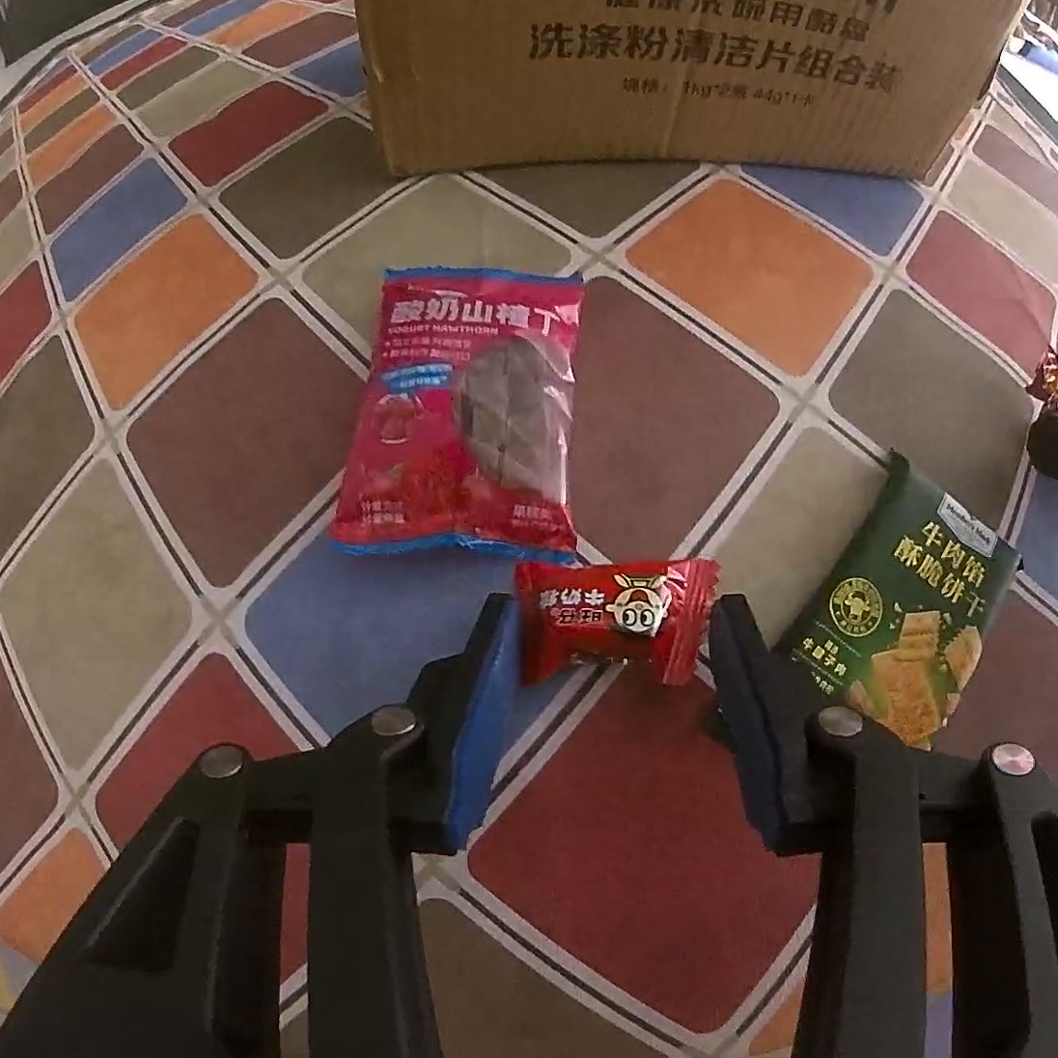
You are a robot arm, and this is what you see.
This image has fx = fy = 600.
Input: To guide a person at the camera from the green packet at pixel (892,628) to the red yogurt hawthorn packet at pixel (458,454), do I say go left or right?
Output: Left
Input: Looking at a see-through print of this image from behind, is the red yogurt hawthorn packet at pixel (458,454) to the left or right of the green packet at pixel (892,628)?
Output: Right
